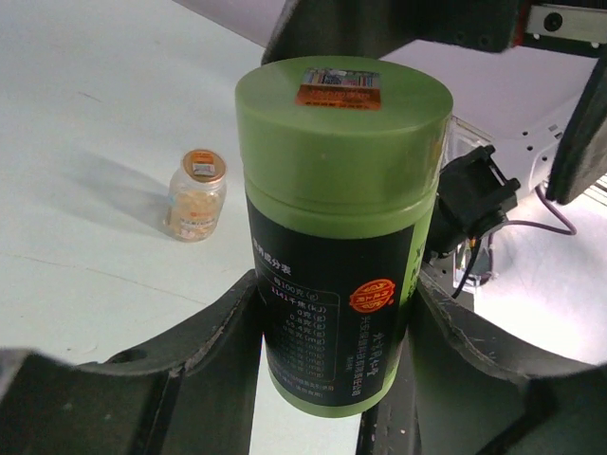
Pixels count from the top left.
**Camera distance of the spot at pixel (x=346, y=181)? Answer in meters.**
0.081

**Compute the depth of the spot at pixel (x=148, y=187) in camera coordinates. Answer in meters.**
0.446

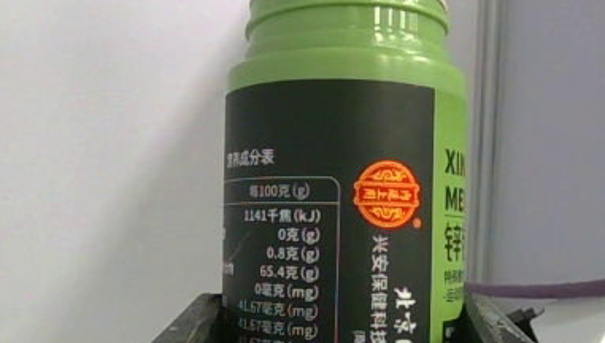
**Camera distance of the spot at pixel (x=356, y=107)? Answer in meters.**
0.121

**Compute the depth of the spot at pixel (x=215, y=96) in camera coordinates. Answer in meters.**
0.765

